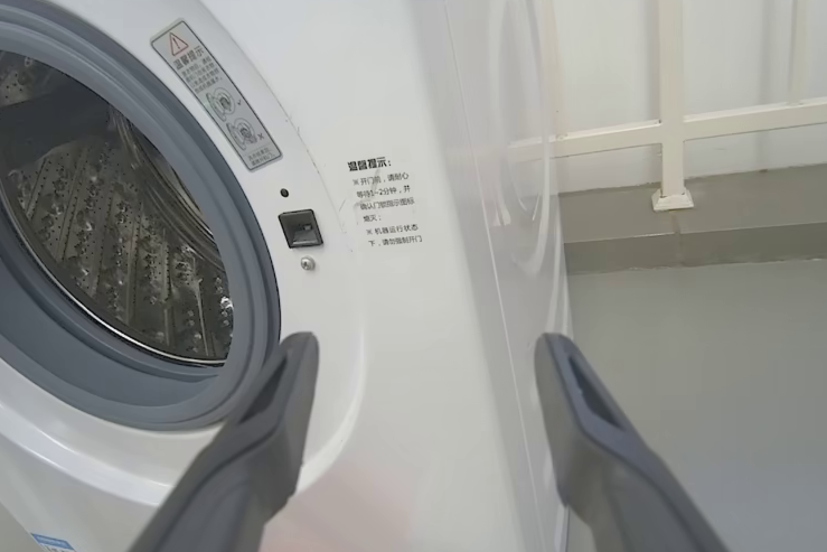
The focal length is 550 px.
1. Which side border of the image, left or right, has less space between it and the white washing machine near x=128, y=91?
Left
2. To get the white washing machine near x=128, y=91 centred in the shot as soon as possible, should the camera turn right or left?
Left
